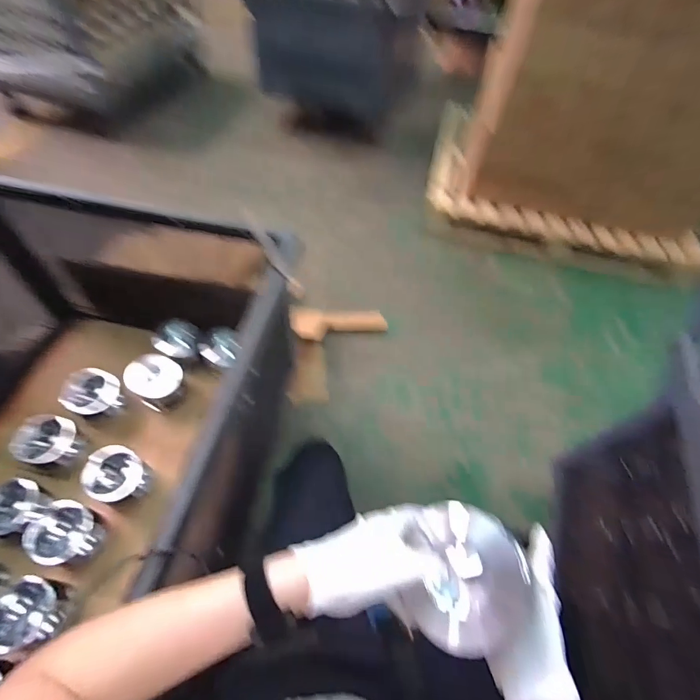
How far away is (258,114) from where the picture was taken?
227.8 cm

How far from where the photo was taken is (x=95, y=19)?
71.40 inches

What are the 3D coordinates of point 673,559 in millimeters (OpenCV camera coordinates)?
(539, 349, 645)

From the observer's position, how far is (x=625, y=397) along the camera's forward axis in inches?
63.67

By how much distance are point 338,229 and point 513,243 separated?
1040mm

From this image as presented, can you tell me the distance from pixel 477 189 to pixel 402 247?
0.603m

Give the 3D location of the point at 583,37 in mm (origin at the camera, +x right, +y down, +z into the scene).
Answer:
(788, -1052, 1303)

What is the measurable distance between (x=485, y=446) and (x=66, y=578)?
1232mm

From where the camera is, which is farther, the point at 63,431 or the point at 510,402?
the point at 510,402

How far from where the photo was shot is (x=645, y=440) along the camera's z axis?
0.783 metres

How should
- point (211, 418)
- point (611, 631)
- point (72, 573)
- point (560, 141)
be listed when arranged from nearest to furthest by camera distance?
point (211, 418) → point (611, 631) → point (72, 573) → point (560, 141)

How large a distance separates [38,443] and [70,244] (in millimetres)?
558

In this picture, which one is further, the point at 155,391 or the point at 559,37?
the point at 559,37

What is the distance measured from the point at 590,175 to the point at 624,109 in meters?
0.251

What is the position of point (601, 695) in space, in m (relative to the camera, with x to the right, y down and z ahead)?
(0.426, 0.587, 0.657)

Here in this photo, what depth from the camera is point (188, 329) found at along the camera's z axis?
1.088 metres

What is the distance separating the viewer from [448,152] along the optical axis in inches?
80.29

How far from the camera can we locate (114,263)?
121.9 cm

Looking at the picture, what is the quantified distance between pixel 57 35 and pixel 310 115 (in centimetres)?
124.6

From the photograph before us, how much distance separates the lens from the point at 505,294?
209.7cm

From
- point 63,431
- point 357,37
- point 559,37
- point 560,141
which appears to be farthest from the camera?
point 357,37

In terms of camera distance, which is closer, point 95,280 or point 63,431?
point 63,431

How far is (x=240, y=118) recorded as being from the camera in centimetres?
229.6
